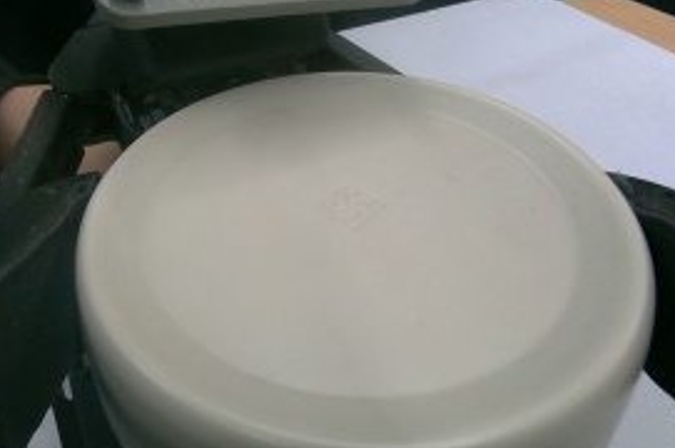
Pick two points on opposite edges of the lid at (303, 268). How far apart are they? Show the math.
True size ≈ 7.2 cm
Endpoints: (78, 268), (648, 268)
Size in the image = 648 - 78 = 570 px
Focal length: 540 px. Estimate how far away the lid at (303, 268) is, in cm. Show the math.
Distance = focal length * true size / size in the image = 540 * 7.2 / 570 = 6.8 cm
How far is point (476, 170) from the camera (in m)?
0.082
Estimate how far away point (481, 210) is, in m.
0.076
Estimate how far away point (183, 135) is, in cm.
9.0
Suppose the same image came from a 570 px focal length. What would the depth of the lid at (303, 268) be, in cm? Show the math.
Distance = focal length * true size / size in the image = 570 * 7.2 / 570 = 7.2 cm
